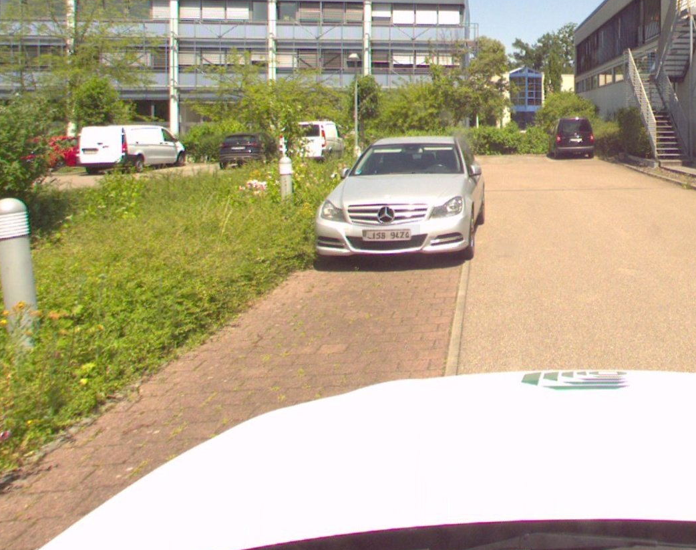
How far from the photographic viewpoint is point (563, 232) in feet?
29.8

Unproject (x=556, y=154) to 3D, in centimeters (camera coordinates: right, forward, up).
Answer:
(880, 2692, 479)

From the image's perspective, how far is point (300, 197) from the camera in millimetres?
9307

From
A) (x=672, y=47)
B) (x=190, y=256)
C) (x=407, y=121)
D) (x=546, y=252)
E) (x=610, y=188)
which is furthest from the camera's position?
(x=407, y=121)

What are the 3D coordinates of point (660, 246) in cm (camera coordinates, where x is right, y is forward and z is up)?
(391, 770, 21)

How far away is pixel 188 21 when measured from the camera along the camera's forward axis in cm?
4442

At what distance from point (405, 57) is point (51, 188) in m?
30.7

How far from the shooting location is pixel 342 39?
137 feet

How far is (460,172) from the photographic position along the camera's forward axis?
839cm

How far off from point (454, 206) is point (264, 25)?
39.6m

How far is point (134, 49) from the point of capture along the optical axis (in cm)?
3942

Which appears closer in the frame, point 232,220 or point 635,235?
point 232,220

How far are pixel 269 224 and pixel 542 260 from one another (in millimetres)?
3217

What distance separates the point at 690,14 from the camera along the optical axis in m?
18.0

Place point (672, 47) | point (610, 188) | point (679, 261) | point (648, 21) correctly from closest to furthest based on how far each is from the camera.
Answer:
point (679, 261) → point (610, 188) → point (672, 47) → point (648, 21)

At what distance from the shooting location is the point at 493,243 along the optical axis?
8646mm

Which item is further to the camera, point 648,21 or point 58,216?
point 648,21

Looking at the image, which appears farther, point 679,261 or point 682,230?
point 682,230

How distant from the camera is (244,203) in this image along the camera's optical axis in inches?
398

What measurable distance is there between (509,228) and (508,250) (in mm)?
1835

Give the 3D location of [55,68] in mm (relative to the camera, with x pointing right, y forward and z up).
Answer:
(-14122, 37917, 10563)

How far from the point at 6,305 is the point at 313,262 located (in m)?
3.52

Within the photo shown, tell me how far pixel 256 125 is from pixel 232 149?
400 inches
